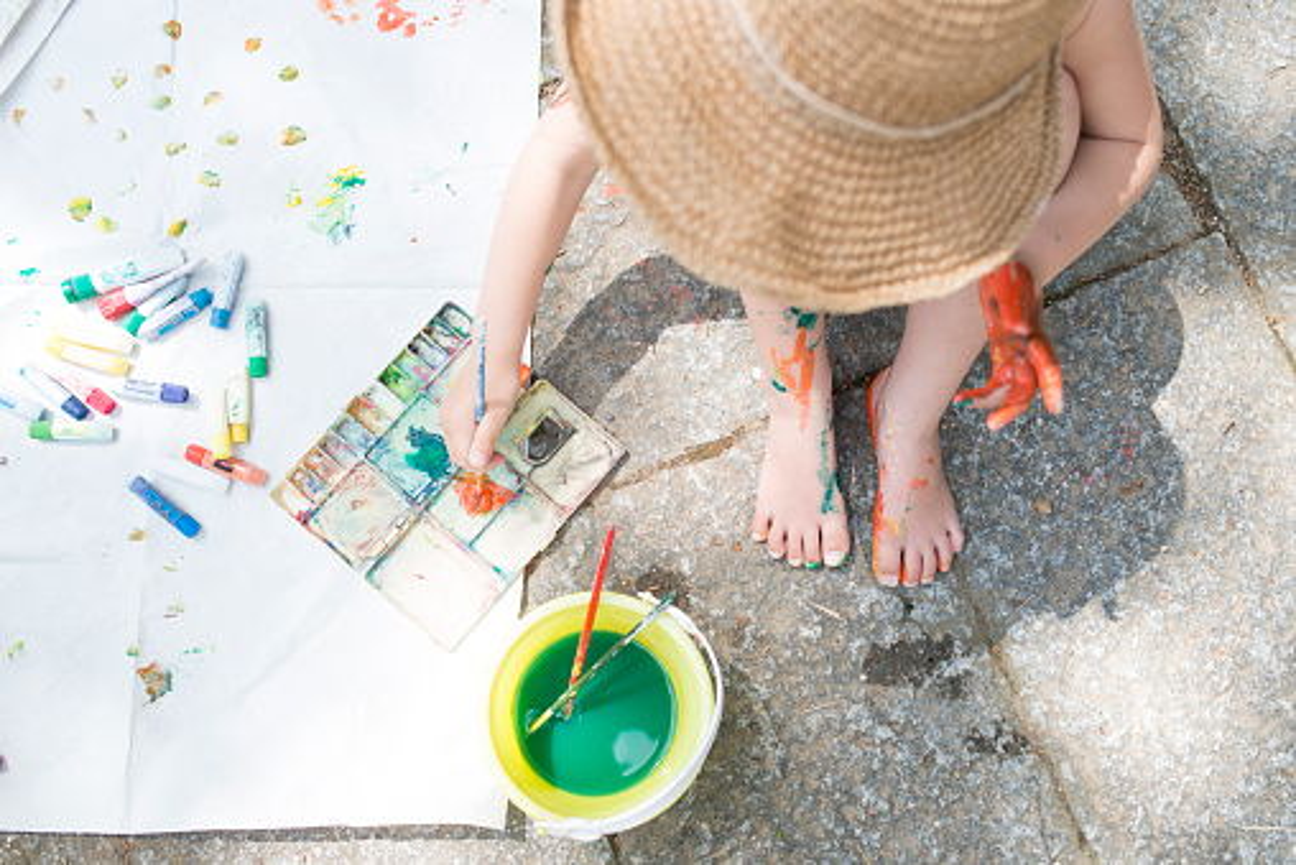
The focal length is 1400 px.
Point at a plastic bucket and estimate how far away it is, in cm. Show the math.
Pixel: (672, 764)
Opposite edges: (519, 807), (692, 621)
Apparent span = √((692 − 519)² + (807 − 621)²) = 254 px
Physical span ≈ 16.8 cm
Distance = focal length × physical span ÷ apparent span = 1400 × 16.8 ÷ 254 = 92.6 cm
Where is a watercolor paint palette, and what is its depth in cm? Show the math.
Pixel: (429, 493)
Opposite edges: (294, 519), (618, 445)
Apparent span = √((618 − 294)² + (519 − 445)²) = 332 px
Physical span ≈ 24.3 cm
Distance = focal length × physical span ÷ apparent span = 1400 × 24.3 ÷ 332 = 102.5 cm
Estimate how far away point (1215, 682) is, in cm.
98.1
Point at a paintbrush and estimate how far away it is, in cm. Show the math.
Pixel: (593, 611)
Opposite edges: (567, 715), (613, 526)
Apparent span = √((613 − 567)² + (715 − 526)²) = 195 px
Physical span ≈ 12.8 cm
Distance = focal length × physical span ÷ apparent span = 1400 × 12.8 ÷ 195 = 91.9 cm
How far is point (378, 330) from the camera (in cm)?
104.2
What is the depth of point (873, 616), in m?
1.001
